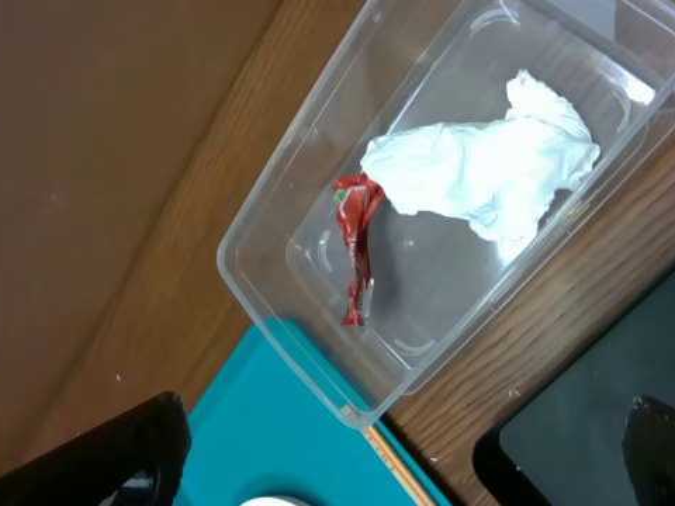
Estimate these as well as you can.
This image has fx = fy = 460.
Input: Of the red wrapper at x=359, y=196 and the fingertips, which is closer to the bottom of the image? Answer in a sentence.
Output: The fingertips are nearer the bottom of the image than the red wrapper at x=359, y=196.
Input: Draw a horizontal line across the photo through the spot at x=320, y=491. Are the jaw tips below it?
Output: No.
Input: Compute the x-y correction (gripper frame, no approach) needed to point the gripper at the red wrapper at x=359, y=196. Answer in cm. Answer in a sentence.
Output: In the gripper's own frame, pointing the fingers straight at the red wrapper at x=359, y=196 calls for a shift of 4.1 cm to the left and 5.0 cm down.
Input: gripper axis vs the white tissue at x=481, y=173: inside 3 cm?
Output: No.
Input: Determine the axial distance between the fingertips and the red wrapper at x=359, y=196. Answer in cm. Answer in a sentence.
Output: The approach-axis offset between the TCP and the red wrapper at x=359, y=196 is 30.8 cm.
